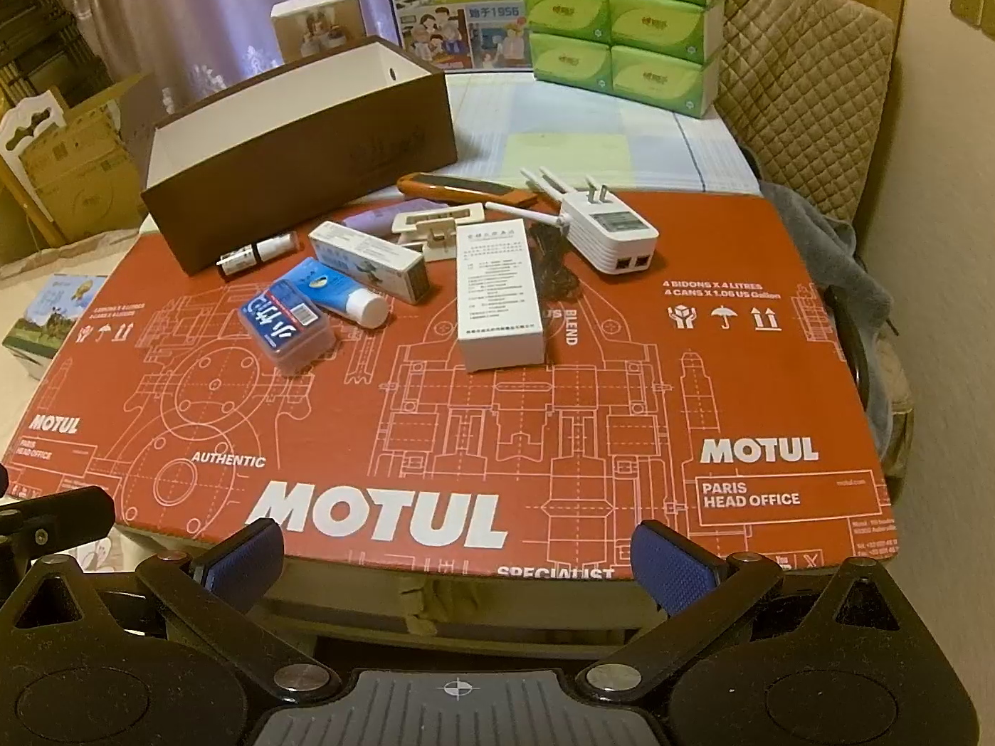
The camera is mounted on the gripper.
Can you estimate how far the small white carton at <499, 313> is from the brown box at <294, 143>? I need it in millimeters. 296
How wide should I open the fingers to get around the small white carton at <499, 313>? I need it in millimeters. 58
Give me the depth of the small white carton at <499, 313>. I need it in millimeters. 375
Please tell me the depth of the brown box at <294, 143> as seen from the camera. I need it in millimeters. 478
